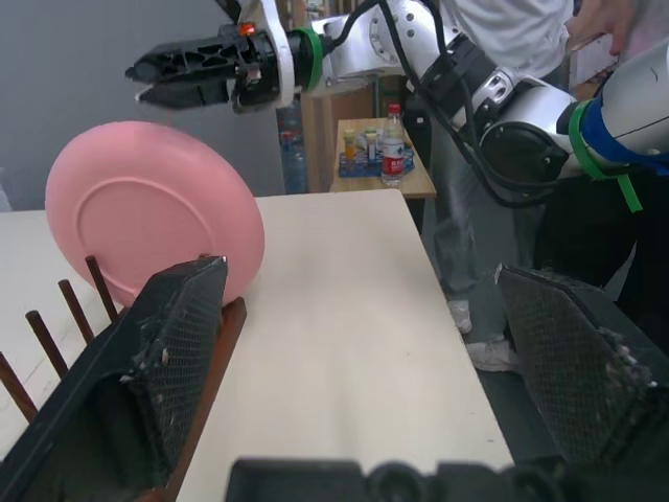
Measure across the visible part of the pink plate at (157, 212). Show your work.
True size ≈ 16.2 cm
Opposite edges: (47, 215), (258, 210)
Size in the image = √((258 - 47)² + (215 - 210)²) = 211 px
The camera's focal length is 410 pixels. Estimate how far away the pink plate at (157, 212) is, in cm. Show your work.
Depth = focal length × true size / size in the image = 410 × 16.2 / 211 = 31.5 cm
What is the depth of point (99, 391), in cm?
5.7
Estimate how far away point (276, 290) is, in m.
0.450
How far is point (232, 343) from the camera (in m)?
0.373
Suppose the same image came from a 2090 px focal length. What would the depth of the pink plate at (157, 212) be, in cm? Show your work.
Depth = focal length × true size / size in the image = 2090 × 16.2 / 211 = 160.5 cm
